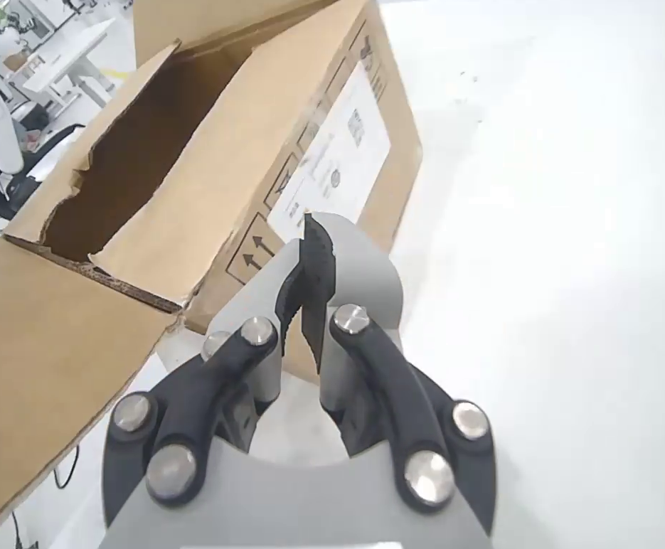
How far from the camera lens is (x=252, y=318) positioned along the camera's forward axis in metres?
0.089

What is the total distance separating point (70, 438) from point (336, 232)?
11.8 cm

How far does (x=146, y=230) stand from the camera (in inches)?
7.62

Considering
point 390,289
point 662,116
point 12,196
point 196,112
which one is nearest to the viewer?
point 390,289

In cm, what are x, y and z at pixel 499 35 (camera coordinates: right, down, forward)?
(18.8, -26.6, 36.2)

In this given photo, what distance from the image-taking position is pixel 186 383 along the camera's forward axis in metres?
0.072

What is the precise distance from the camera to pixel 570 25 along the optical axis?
0.327 meters

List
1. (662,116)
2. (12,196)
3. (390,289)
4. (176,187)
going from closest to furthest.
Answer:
(390,289) < (176,187) < (662,116) < (12,196)

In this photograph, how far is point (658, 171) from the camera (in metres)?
0.238

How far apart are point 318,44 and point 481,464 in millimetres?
228

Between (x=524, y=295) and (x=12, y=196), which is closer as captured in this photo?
(x=524, y=295)

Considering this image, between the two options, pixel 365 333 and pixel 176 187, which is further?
pixel 176 187

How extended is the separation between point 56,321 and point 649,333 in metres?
0.328

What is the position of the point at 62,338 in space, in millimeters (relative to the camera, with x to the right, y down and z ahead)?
(-129, 31, 152)

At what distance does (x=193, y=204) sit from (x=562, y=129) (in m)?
0.301

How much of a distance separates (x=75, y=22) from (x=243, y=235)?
6772 millimetres

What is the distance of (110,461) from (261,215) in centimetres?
12.4

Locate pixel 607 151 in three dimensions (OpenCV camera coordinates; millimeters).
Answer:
(212, -94, 259)

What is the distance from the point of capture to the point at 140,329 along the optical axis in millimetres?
145

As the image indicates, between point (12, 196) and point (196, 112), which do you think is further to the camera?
point (12, 196)

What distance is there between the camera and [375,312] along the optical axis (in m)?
0.096

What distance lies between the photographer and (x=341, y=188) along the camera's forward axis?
0.721 feet

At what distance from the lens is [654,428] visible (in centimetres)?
18.5
